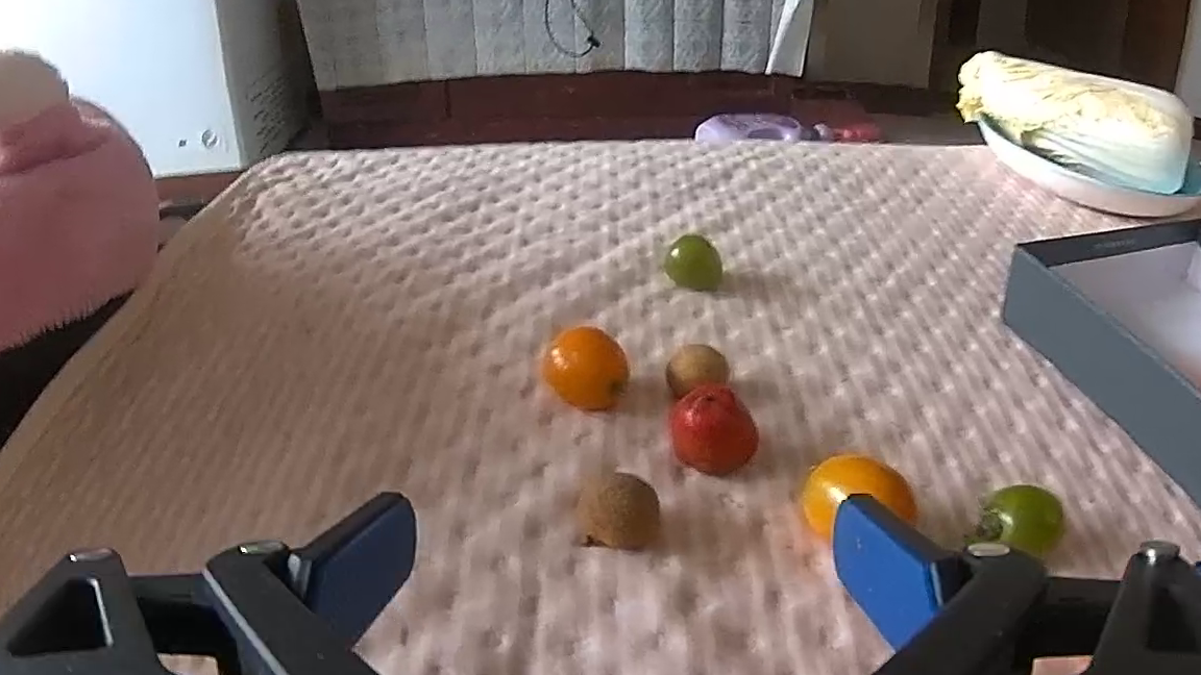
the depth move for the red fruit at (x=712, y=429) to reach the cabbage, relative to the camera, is farther
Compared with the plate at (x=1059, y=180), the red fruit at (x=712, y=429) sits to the left in the photo.
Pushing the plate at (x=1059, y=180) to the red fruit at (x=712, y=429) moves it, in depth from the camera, closer
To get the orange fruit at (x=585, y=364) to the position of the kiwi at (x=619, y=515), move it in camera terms 14 millimetres right, 44 millimetres down and 60 millimetres back.
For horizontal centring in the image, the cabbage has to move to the left.
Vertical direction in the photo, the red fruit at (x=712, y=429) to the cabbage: up.
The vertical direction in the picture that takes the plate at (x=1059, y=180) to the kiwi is down.
